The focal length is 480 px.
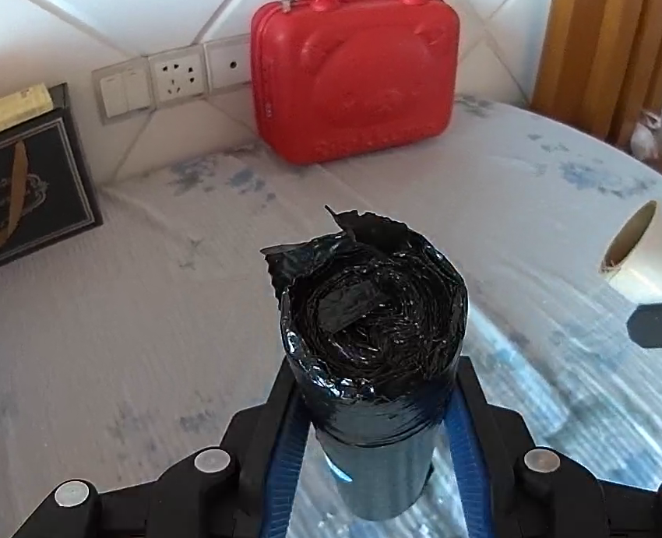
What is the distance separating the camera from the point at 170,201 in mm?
652

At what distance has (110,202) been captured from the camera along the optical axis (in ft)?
2.142

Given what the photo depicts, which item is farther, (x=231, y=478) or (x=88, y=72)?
(x=88, y=72)

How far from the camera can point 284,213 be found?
62.6 cm

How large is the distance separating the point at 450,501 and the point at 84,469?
32.1cm

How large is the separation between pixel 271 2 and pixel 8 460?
64.1cm

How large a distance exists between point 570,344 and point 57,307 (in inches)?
22.95

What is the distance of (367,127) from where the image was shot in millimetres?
667

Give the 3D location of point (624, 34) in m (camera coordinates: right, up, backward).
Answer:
(0.624, 0.504, -0.802)

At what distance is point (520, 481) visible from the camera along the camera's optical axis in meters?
0.073

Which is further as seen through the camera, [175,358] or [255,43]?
[255,43]

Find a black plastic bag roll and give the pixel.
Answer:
(377,335)

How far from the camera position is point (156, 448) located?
1.279 feet

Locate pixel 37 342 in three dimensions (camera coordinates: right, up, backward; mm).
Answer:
(-337, -87, -471)

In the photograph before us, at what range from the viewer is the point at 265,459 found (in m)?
0.083

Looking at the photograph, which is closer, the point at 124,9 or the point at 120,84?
the point at 124,9

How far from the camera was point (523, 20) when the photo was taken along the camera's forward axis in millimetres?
862

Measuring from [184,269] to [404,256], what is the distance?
0.500 metres
